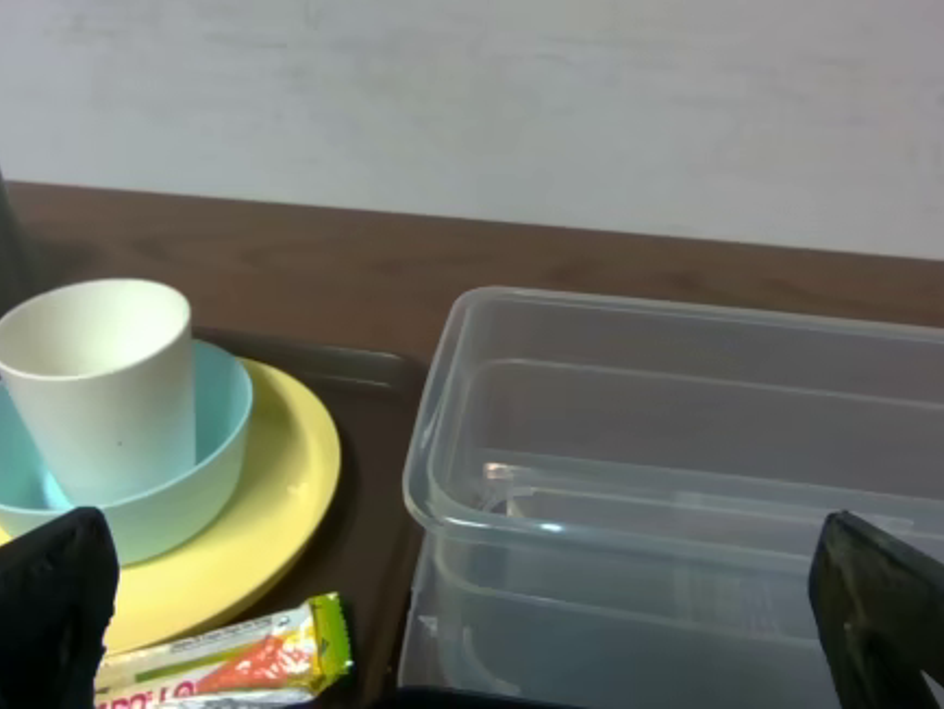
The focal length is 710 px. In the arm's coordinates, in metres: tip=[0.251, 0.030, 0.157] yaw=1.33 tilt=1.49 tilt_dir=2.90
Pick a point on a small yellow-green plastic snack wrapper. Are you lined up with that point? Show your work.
Small yellow-green plastic snack wrapper: pixel (259, 664)
Spot straight below the gripper: below the image
Error right in the image ≈ -0.068 m
Error up in the image ≈ 0.085 m
Image right, in the arm's axes = (cos(yaw), sin(yaw)) = (cos(1.33), sin(1.33)) = (0.238, 0.971)
Image up, in the arm's axes = (-sin(yaw), cos(yaw)) = (-0.971, 0.238)
Move = error right × image right + error up × image up = -0.068 × (0.238, 0.971) + 0.085 × (-0.971, 0.238) = (-0.099, -0.046) m
New position = tip + move = (0.251, 0.030) + (-0.099, -0.046) = (0.152, -0.016) m
Length of the move = √((-0.099)² + (-0.046)²) = 0.109 m
Lined up (within 0.02 m)? 0.109 ≥ 0.02, so no
